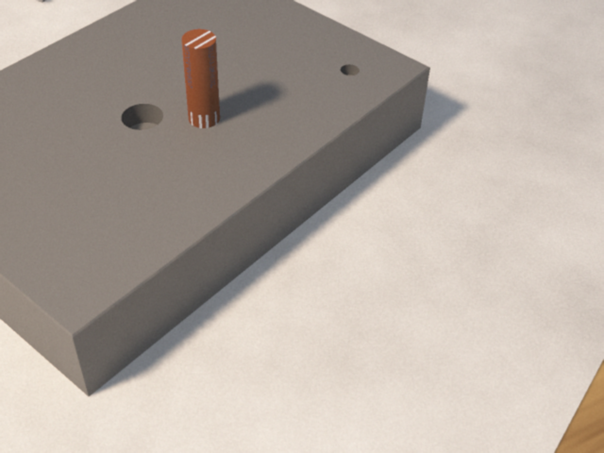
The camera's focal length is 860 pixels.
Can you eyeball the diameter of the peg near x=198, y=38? 1.1 centimeters
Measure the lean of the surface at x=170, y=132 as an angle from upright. 90°
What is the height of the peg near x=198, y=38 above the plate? 3.1 centimeters
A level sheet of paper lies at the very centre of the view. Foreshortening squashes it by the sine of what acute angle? 46°
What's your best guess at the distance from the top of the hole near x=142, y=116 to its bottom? 0.8 centimeters
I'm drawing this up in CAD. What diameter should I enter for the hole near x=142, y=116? 1.4 centimeters
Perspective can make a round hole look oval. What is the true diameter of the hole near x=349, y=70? 0.7 centimeters
